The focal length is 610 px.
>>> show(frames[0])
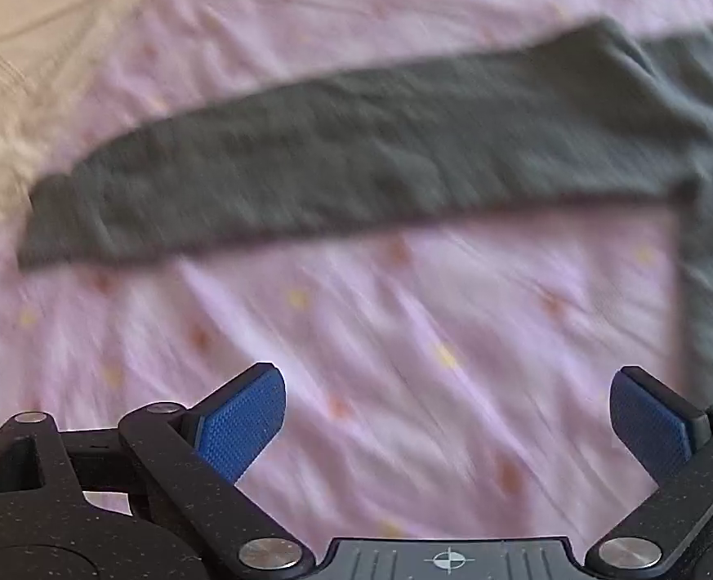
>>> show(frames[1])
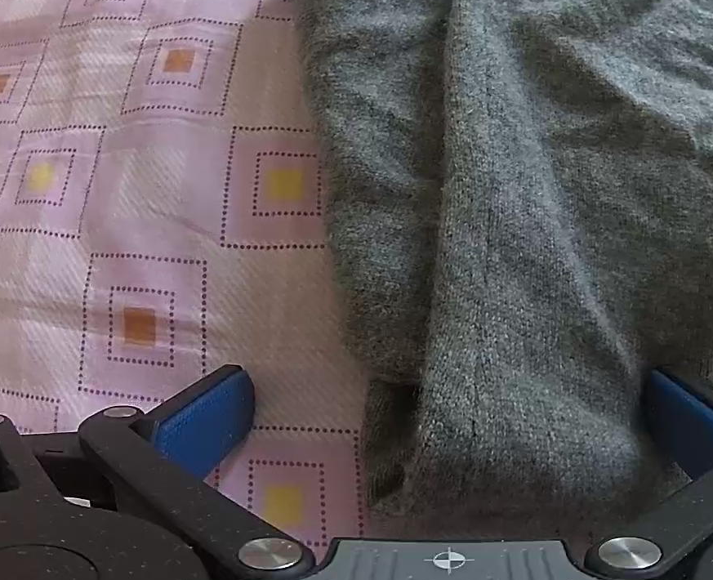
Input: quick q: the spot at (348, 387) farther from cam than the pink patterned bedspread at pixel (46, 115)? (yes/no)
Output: No
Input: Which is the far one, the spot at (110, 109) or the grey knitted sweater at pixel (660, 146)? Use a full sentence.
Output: When the spot at (110, 109) and the grey knitted sweater at pixel (660, 146) are compared by camera distance, the farther is the spot at (110, 109).
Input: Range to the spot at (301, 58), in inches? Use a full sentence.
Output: Measured from the camera, the spot at (301, 58) is 6.7 inches away.
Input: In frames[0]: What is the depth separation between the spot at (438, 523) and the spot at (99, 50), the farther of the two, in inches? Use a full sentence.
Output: The spot at (99, 50) is more remote from the camera than the spot at (438, 523) by 7.1 inches.
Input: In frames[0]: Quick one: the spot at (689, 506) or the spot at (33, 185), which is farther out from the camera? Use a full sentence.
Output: Depth comparison of the spot at (33, 185) and the spot at (689, 506): the farther is the spot at (33, 185).
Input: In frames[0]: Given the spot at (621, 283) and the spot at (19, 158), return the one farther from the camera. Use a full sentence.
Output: Checking the spot at (621, 283) against the spot at (19, 158), the farther from the camera turns out to be the spot at (19, 158).
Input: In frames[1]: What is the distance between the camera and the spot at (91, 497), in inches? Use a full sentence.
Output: The spot at (91, 497) lies at roughly 3.6 inches from the camera.
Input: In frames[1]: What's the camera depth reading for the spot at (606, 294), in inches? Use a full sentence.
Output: The spot at (606, 294) has a depth from the camera of 5.5 inches.
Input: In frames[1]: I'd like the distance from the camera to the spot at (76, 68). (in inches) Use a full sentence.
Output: By my estimate, the spot at (76, 68) is 7.6 inches from the camera.
